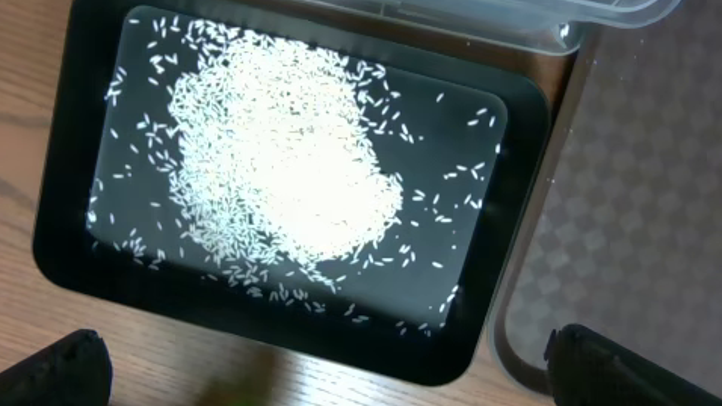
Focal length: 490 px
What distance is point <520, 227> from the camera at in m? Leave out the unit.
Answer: 0.303
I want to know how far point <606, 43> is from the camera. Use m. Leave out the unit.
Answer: 0.299
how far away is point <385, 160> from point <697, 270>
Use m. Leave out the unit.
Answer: 0.209
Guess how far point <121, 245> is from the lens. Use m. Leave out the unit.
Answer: 0.318
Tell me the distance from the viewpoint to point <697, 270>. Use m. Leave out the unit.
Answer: 0.327
